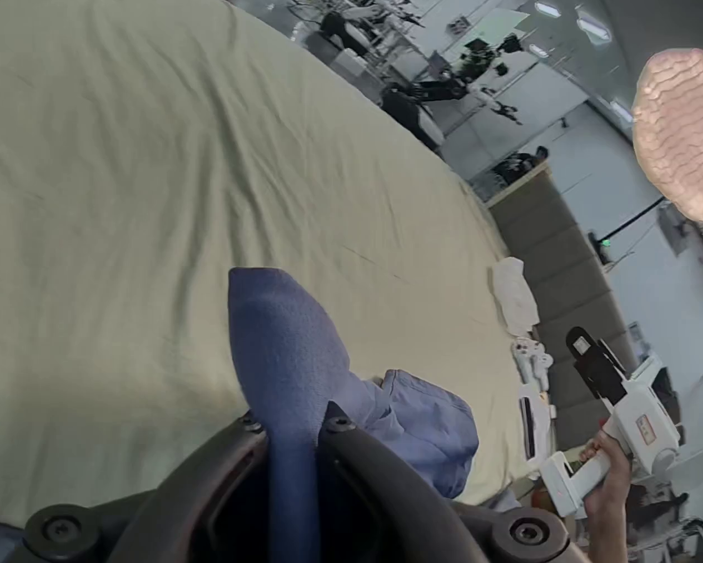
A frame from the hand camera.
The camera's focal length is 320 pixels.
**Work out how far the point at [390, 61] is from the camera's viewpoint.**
Its depth is about 344.9 cm.

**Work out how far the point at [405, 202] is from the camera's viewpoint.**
Its depth is about 70.0 cm.

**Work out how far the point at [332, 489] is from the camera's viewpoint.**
Its depth is about 7.9 cm.

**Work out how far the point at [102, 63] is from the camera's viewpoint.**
Its depth is about 25.5 cm.

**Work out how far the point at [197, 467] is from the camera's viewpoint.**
Its depth is about 6.6 cm.

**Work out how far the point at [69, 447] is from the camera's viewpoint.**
Its depth is about 13.0 cm.

